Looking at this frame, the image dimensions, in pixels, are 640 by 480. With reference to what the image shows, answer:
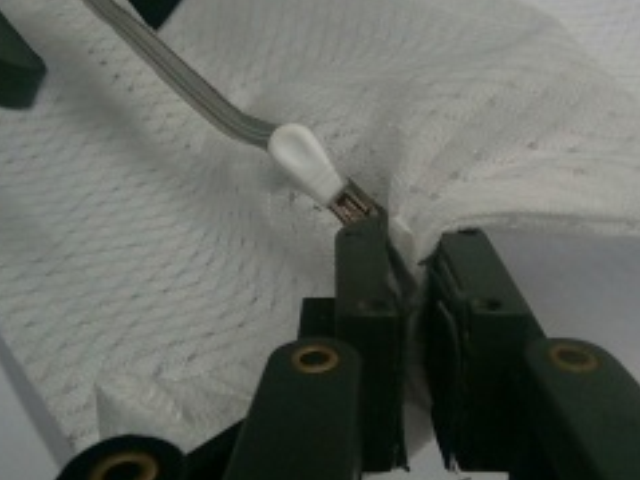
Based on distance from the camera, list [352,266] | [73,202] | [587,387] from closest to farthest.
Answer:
[587,387] < [352,266] < [73,202]

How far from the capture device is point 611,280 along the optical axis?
0.602 ft

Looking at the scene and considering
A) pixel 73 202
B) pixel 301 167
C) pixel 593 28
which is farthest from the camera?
pixel 593 28

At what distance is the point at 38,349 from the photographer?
0.15 metres

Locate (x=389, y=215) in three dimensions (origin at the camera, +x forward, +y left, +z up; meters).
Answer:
(0.108, -0.013, 0.004)

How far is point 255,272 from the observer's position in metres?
0.17

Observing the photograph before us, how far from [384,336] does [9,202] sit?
15.0 centimetres

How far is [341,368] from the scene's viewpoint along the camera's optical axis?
2.72 inches

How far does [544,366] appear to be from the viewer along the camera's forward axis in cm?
6.7

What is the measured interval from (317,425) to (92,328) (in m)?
0.12

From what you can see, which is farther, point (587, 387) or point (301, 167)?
point (301, 167)

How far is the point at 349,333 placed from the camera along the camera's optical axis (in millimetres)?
78

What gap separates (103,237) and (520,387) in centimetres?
13.9

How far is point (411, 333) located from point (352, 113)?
0.222 ft

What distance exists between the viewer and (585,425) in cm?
5.7

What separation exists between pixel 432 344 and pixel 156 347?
88mm

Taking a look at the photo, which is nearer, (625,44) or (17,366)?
(17,366)

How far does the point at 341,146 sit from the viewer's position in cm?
13.7

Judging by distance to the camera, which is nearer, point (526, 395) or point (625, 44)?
point (526, 395)

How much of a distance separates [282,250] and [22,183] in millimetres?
87

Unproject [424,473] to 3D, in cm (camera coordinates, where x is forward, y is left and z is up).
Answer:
(15.6, -2.8, -6.3)

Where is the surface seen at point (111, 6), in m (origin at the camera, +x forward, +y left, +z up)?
(0.199, 0.070, 0.079)

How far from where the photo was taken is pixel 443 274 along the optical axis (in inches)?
3.45
